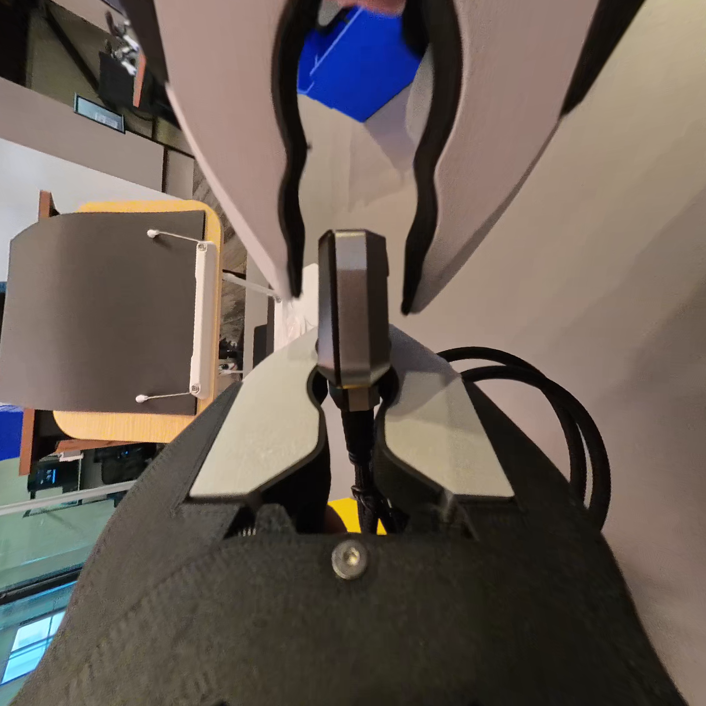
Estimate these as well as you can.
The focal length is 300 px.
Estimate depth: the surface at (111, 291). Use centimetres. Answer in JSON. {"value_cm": 42.3}
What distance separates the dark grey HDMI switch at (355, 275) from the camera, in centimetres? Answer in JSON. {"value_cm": 7.2}
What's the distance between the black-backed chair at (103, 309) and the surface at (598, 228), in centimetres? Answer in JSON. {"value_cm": 57.6}
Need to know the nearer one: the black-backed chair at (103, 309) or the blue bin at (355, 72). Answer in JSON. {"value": "blue bin"}
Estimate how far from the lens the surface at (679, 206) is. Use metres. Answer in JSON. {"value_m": 0.186}
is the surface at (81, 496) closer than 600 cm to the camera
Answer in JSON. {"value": true}
